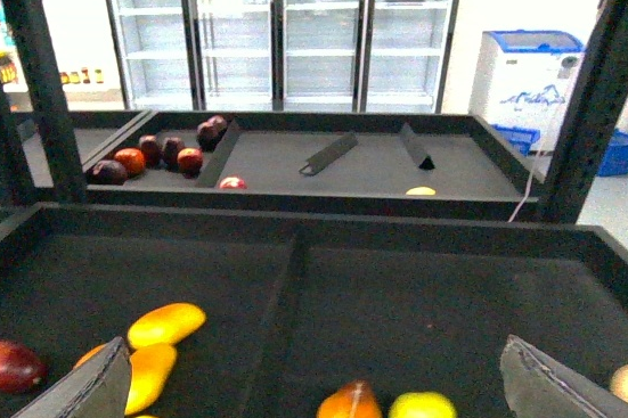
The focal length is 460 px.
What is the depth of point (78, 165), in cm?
104.5
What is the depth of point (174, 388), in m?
0.65
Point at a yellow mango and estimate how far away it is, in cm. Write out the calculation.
Location: (170, 322)
Edges: (160, 307), (172, 343)
Apparent size = sqrt((172 - 160)^2 + (343 - 307)^2) = 38 px
Actual size: about 6.3 cm
Depth = focal length * actual size / apparent size = 460 * 6.3 / 38 = 76.3 cm
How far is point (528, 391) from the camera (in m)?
0.09
